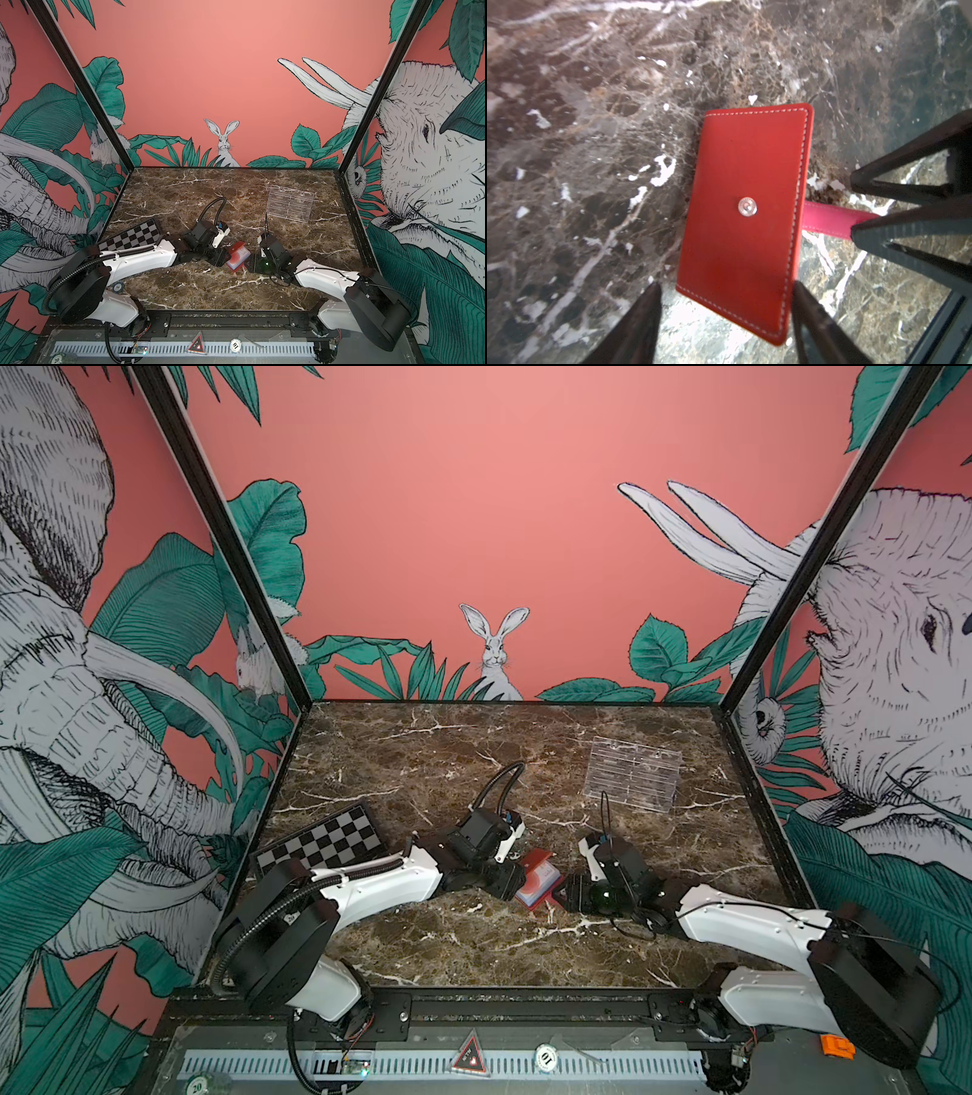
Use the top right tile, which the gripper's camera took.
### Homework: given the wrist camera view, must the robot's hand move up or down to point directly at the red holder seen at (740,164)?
up

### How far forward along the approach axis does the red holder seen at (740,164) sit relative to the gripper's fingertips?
around 4.2 cm

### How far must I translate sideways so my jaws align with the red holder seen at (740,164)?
1.1 cm right

